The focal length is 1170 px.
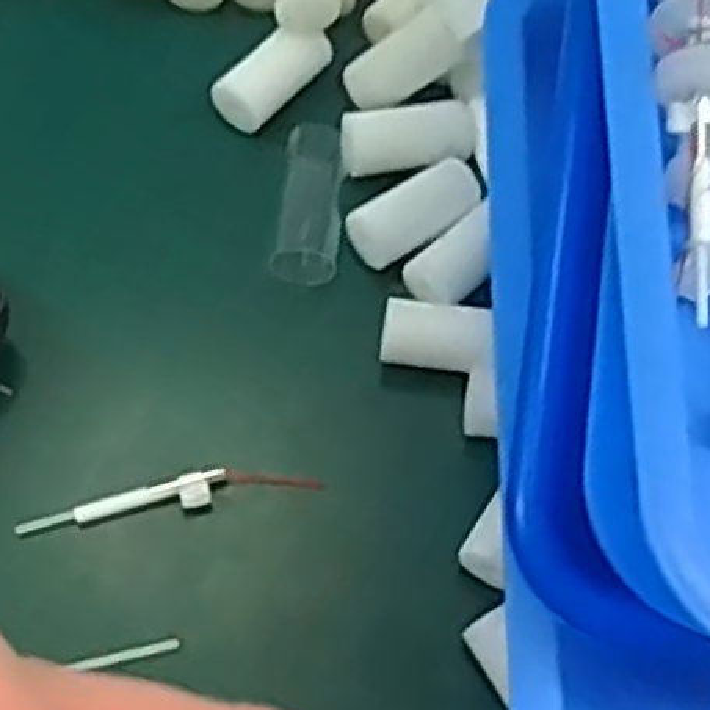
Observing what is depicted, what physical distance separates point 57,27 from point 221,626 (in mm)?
223

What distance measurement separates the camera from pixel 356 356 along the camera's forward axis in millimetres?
367

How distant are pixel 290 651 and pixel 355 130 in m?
0.170

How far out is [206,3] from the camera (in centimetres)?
41.5

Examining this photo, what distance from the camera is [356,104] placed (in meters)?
0.393

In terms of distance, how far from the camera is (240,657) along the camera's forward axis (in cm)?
32.8

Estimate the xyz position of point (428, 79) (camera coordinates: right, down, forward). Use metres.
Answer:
(0.024, -0.091, 0.388)

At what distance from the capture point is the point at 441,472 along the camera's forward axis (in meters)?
0.348

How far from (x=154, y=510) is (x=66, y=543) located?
2.7 cm

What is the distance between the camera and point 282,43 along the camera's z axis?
15.50 inches

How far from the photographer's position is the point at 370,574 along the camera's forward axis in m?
0.337

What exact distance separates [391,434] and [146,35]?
0.570 ft

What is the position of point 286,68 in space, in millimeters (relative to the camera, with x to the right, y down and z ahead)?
(-24, -96, 393)

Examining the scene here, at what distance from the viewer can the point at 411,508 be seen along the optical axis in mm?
344

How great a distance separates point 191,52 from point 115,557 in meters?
0.185

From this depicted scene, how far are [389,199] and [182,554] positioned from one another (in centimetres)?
12.8

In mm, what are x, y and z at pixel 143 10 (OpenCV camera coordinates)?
(-77, -124, 419)

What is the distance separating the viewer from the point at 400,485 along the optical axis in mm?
348
